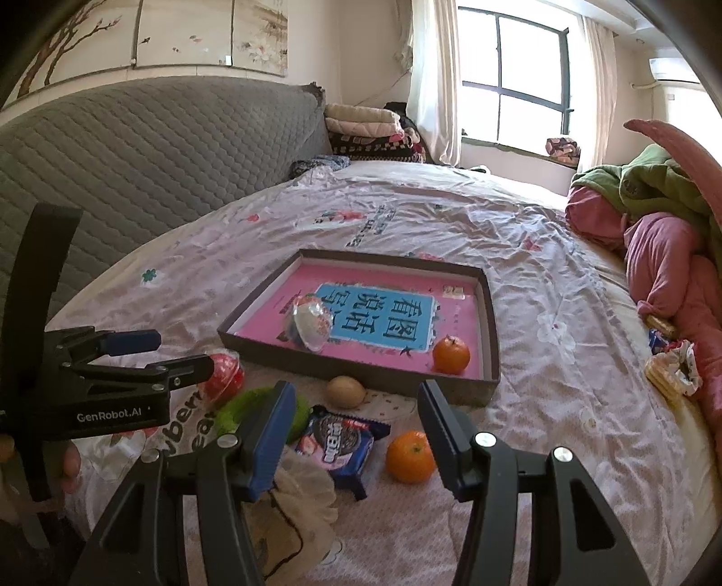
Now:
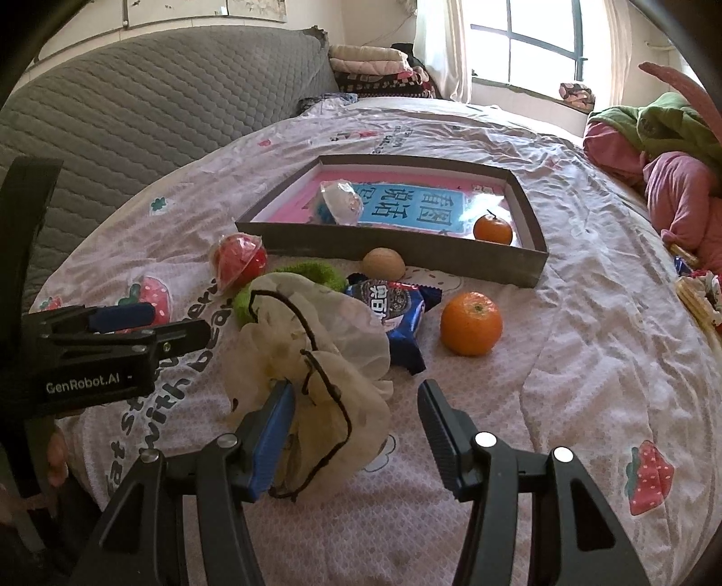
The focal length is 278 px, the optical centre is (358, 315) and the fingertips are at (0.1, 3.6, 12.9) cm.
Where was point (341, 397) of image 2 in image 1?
[296, 525]
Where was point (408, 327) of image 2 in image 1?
[354, 465]
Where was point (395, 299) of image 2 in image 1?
[348, 437]
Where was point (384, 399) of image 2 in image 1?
[329, 523]
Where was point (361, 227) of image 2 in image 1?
[329, 350]
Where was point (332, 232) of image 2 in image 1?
[302, 355]
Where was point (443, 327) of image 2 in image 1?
[387, 458]
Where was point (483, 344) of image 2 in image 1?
[418, 476]
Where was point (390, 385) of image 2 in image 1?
[335, 512]
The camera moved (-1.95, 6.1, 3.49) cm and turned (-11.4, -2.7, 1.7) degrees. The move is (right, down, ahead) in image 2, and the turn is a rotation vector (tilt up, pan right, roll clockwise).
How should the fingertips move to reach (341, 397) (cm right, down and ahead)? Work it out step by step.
Same point in image 1: (296, 525)
Lens distortion: too large to triangulate
Depth by eye ≈ 11.0 cm
Right of the camera ≈ -0.7 cm
Down from the camera ≈ 3.4 cm
Offset = (right, down, depth) - fingertips = (-0.7, 3.4, 11.0) - (0.1, 3.6, 12.9) = (-0.8, -0.2, -1.9) cm
Between the fingers? yes
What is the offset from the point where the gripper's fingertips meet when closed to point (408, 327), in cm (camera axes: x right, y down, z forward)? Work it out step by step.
Same point in image 1: (354, 465)
Lens distortion: too large to triangulate
Depth by eye ≈ 15.3 cm
Right of the camera = (x - centre x) × depth / focal length = (408 - 358) × 15.3 / 278 = 2.8 cm
Down from the camera = (y - centre y) × depth / focal length = (327 - 315) × 15.3 / 278 = 0.7 cm
Offset = (right, down, depth) - fingertips = (2.8, 0.7, 15.3) - (0.1, 3.6, 12.9) = (2.7, -2.9, 2.4) cm
Between the fingers? no
